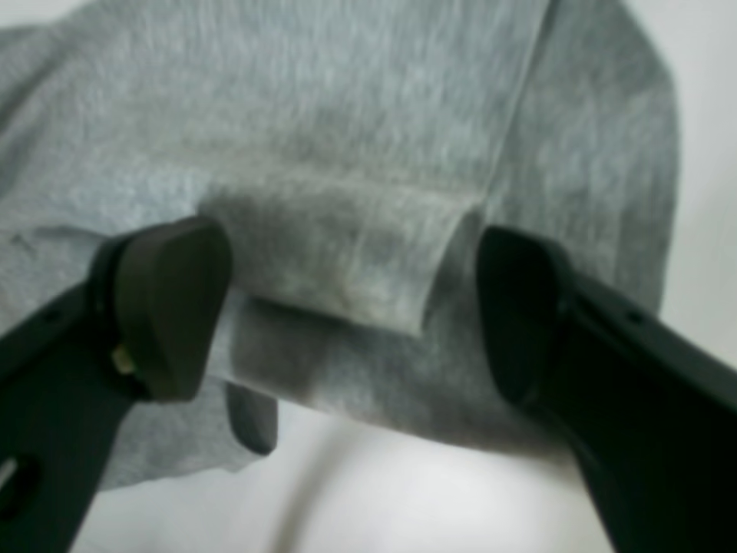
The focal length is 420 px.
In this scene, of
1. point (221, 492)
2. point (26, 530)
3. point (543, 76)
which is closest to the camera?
point (26, 530)

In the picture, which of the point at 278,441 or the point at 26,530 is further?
the point at 278,441

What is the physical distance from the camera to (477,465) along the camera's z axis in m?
0.127

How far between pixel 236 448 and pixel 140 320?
3.36 inches

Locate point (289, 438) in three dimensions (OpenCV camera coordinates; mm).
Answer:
(-29, 58, 150)

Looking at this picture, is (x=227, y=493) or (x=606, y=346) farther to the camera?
(x=227, y=493)

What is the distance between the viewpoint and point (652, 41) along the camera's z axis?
11.9 centimetres

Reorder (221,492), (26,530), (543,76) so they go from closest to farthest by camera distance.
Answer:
1. (26,530)
2. (543,76)
3. (221,492)

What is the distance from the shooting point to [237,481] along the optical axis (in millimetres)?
153

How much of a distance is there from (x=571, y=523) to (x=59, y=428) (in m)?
0.124

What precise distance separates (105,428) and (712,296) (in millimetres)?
141

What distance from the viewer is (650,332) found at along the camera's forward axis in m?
0.064

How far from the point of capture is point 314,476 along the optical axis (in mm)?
145

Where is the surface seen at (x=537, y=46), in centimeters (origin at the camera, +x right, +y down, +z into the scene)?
(4.3, -5.9, 11.1)

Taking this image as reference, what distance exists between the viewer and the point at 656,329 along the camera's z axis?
0.065 meters

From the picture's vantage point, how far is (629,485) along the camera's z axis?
6.4 centimetres

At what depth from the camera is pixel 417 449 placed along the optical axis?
0.133m

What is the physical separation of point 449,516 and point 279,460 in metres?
0.061

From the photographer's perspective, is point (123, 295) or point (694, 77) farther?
point (694, 77)

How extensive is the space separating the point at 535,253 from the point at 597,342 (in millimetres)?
20

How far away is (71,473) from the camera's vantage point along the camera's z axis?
63 mm

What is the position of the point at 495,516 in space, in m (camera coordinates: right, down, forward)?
(0.036, 0.069, 0.123)
